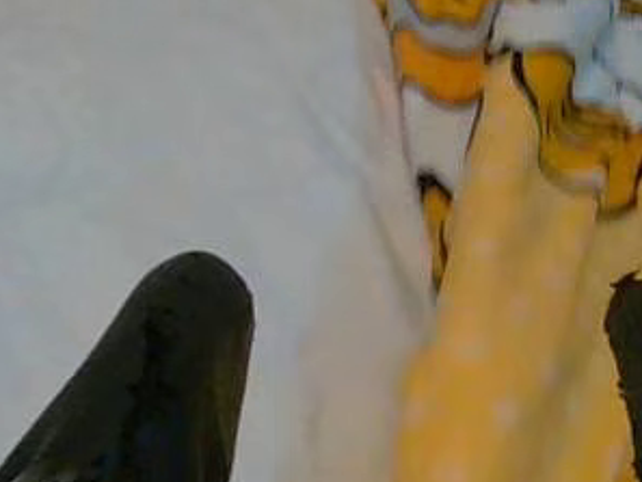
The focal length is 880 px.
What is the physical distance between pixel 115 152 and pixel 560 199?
0.199 metres

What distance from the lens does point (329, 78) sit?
48.1cm

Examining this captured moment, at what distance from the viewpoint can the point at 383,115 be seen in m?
0.463

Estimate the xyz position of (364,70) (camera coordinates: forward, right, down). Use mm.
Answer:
(496, 25, -97)

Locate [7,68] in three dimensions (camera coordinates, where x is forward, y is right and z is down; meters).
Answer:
(0.436, -0.153, -0.085)

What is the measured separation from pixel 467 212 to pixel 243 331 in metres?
0.239

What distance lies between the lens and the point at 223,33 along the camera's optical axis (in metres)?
0.499

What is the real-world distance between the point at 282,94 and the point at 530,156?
15.3 cm

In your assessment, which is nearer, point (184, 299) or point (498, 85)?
point (184, 299)

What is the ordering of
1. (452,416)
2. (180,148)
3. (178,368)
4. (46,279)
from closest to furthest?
(178,368)
(452,416)
(46,279)
(180,148)

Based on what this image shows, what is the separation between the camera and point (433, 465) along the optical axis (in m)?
0.259

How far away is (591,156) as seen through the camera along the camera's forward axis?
16.61 inches

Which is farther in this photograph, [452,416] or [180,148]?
[180,148]

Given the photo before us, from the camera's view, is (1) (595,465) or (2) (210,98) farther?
(2) (210,98)

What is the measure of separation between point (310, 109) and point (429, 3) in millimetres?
134

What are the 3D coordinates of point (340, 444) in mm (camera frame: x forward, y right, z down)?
(305, 7, 71)

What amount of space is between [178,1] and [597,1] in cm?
25.1

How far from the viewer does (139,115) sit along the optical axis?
427mm

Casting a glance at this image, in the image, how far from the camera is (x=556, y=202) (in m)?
0.361

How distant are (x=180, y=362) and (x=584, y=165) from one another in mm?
353

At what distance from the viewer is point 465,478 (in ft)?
0.838

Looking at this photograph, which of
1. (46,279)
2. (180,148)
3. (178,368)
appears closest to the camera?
(178,368)

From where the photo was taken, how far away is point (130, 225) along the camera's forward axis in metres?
0.368
